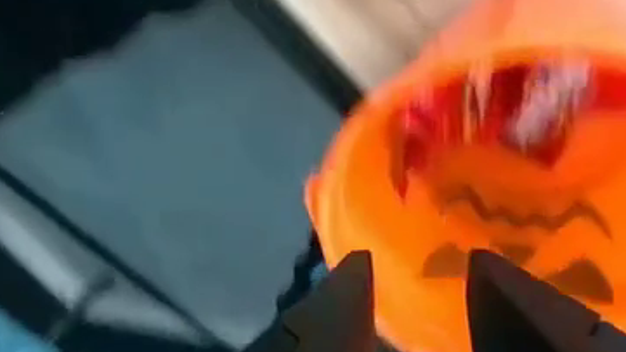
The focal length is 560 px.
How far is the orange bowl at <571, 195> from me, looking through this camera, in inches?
About 10.2 inches.
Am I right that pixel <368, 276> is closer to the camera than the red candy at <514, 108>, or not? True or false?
true
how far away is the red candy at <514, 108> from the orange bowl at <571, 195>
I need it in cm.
My estimate is 5.1 centimeters.
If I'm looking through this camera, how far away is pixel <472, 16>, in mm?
It's roughly 253 millimeters from the lens.
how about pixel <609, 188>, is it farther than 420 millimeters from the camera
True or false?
false
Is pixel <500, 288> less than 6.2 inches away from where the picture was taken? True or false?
true
